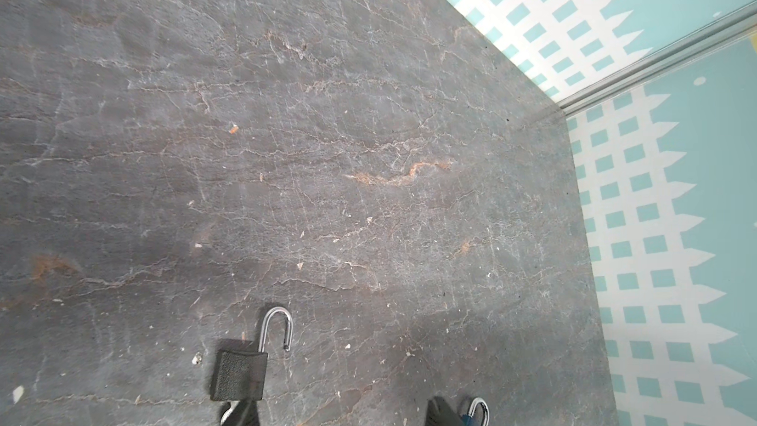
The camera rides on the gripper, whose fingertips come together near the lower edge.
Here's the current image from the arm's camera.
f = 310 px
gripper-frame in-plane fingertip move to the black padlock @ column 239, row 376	left by 62 millimeters, down by 72 millimeters
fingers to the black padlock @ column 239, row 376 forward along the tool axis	78 millimeters
